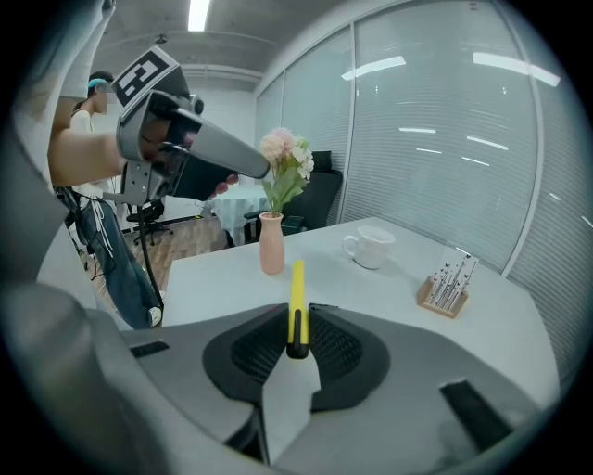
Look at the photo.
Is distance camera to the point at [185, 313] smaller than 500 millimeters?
Yes
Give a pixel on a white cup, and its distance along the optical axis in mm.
[371, 246], 319 millimeters
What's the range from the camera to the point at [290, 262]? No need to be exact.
Estimated at 361 millimeters.
